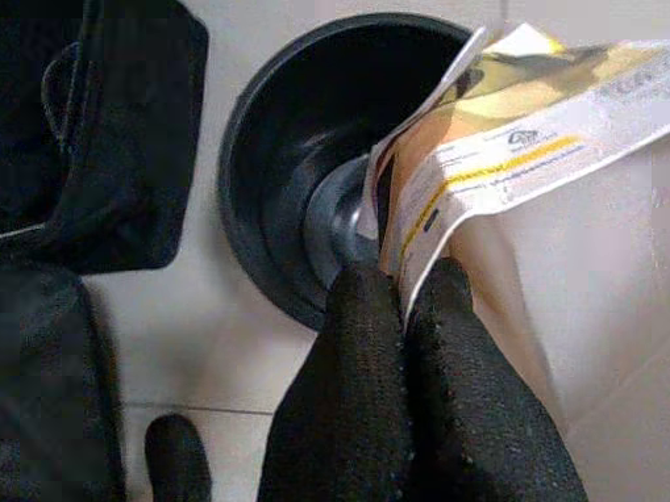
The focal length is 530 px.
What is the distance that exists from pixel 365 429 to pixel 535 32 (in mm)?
152

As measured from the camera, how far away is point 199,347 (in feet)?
2.091

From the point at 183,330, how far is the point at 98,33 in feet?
1.120

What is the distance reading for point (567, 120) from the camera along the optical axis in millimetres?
102

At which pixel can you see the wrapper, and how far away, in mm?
(541,132), 101 mm

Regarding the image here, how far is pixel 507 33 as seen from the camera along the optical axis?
0.166 m

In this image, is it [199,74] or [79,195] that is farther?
[199,74]

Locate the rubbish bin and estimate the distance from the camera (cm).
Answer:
(281, 185), 52.4 cm

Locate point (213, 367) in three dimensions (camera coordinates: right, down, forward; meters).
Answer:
(-0.142, 0.137, 0.634)

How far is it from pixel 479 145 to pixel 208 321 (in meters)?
0.576

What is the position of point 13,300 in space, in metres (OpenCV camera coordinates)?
(-0.295, 0.045, 0.500)

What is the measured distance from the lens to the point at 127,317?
2.122 ft

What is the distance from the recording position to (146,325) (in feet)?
2.114

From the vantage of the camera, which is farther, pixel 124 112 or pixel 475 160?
pixel 124 112

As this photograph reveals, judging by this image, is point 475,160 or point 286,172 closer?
point 475,160

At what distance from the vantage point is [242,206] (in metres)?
0.410

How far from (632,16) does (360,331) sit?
73.6 centimetres

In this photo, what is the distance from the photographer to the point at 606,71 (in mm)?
112

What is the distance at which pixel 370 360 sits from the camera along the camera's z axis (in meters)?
0.063
